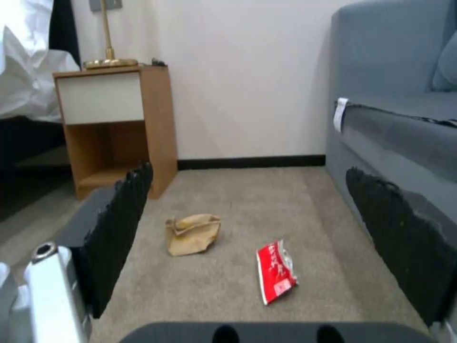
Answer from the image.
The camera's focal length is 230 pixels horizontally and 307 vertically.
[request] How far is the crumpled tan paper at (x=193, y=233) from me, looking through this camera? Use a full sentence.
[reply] In camera coordinates, the crumpled tan paper at (x=193, y=233) has a depth of 747 mm.
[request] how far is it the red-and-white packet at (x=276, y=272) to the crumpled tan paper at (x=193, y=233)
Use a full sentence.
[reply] The crumpled tan paper at (x=193, y=233) lies at a distance from the red-and-white packet at (x=276, y=272) of about 286 mm.
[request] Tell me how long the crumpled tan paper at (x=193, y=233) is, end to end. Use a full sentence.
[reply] Measured end to end, the crumpled tan paper at (x=193, y=233) is approximately 167 mm.
